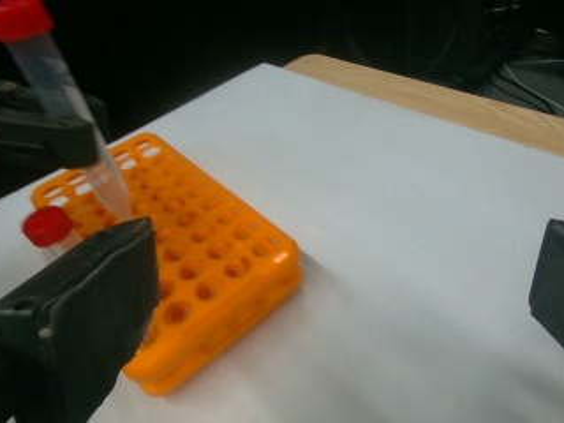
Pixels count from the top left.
Is the orange plastic rack @ (196, 256) in excess of 500 millimetres from the lens?
No

As seen in the photo, which lies farther from the camera: the point at (238, 210) or the point at (425, 36)?
point at (425, 36)

How far does the point at (437, 341) lie from the point of view of this shot? Give it in mm. Just the number.
234

Guess how far the point at (330, 164) is from the lens. Give it in mm. Just the number.
384

Which lies at the greater depth: the point at (365, 316) or the point at (467, 138)?
point at (467, 138)

Need depth of the point at (392, 400) from the camera. Give it in mm. Just the number.
215

